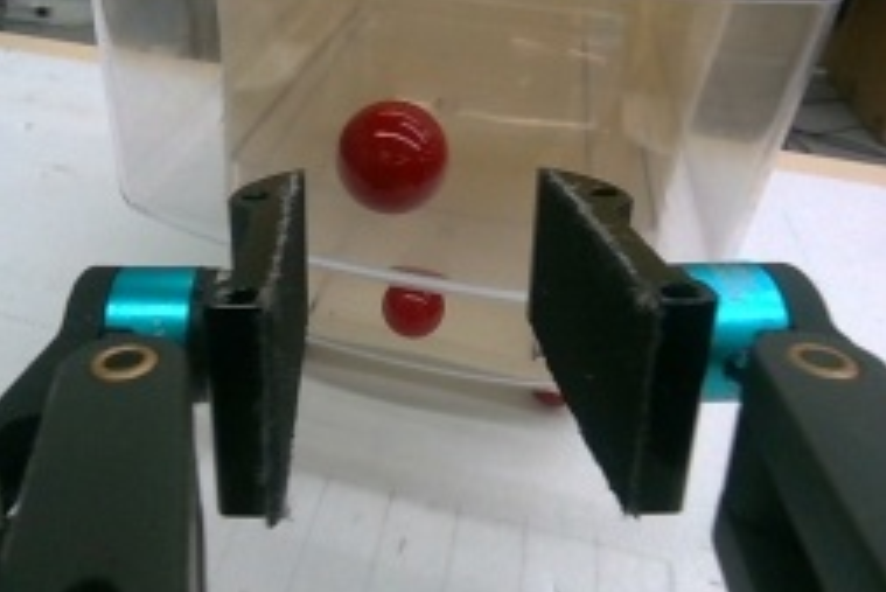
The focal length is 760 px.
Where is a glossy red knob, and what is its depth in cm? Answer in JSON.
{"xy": [390, 141], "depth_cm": 13.4}
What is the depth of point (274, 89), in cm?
14.4
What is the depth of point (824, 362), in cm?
6.9
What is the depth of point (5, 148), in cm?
38.7
